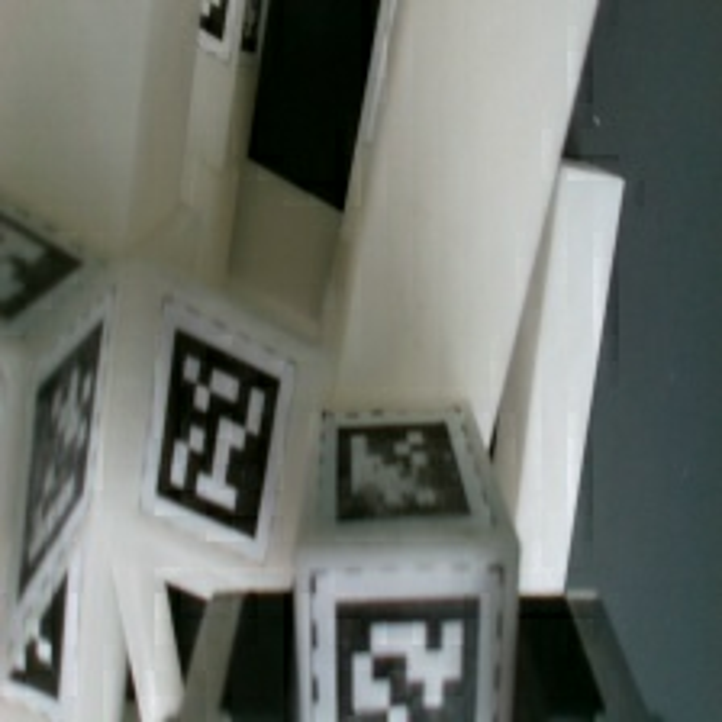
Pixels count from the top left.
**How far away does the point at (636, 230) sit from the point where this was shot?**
0.193m

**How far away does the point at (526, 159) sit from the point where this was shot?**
0.090m

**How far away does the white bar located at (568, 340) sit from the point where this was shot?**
0.167m

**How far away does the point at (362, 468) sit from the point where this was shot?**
0.076m

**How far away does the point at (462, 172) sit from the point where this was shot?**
0.091m

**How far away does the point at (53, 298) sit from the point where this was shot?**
0.079m

